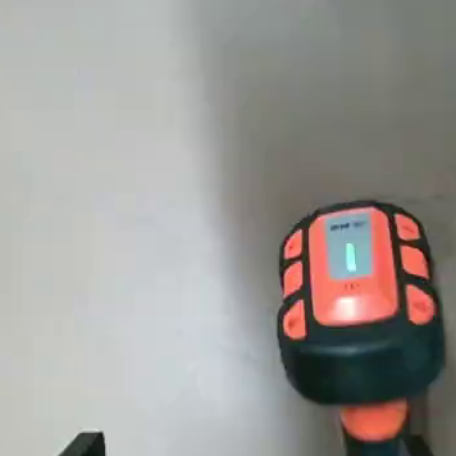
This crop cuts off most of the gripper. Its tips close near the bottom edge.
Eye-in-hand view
distance camera to the barcode scanner @ column 360, row 301 - 19.2 centimeters
required lateral move for the barcode scanner @ column 360, row 301 - right
Vertical fingertip aim correction toward the barcode scanner @ column 360, row 301 (wrist cam) - up
